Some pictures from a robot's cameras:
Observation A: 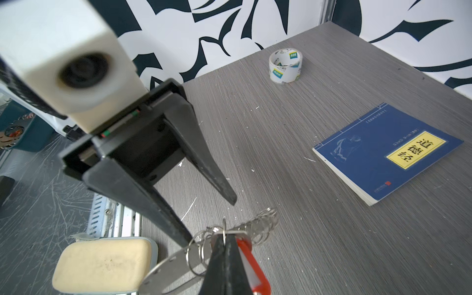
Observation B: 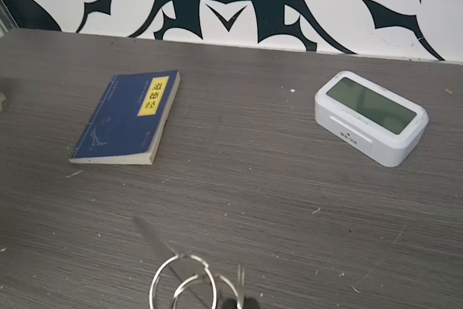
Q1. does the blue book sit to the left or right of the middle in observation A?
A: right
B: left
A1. A: right

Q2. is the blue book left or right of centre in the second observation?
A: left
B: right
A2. A: left

